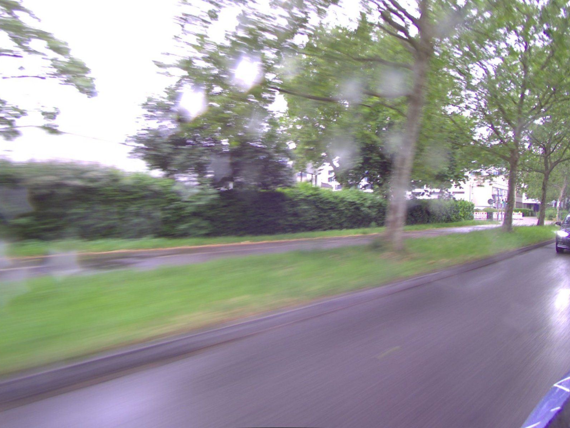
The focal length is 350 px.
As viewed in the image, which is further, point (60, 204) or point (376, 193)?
point (376, 193)

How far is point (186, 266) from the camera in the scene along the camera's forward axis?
775cm

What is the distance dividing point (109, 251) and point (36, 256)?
6.07ft

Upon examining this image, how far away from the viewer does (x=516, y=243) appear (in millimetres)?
13526

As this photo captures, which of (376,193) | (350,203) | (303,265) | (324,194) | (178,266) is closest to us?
(178,266)

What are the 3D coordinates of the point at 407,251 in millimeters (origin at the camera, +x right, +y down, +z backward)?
(3540, 1045, -10305)

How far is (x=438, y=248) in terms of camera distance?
12.0 metres

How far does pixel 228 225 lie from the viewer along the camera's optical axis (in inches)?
682

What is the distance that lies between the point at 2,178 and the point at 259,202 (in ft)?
35.3

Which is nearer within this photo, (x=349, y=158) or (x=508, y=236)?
(x=508, y=236)

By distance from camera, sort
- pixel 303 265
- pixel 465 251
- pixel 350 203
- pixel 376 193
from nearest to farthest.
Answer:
1. pixel 303 265
2. pixel 465 251
3. pixel 350 203
4. pixel 376 193

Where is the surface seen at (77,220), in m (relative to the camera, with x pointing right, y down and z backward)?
(-7.35, 0.21, -12.45)

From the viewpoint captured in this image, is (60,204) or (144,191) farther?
(144,191)

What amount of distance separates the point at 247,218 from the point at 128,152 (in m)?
6.56

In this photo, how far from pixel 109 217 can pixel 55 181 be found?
216 centimetres

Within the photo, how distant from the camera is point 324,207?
2212 centimetres

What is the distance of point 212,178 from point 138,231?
426cm

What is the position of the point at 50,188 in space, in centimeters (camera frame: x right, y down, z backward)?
(-767, -80, -1145)

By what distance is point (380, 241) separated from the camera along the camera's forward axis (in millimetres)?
10460

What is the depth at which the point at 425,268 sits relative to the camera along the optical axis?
829cm

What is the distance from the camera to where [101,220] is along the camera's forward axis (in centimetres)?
1306

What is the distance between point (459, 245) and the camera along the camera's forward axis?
12451 millimetres

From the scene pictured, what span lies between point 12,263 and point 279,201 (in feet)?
42.5
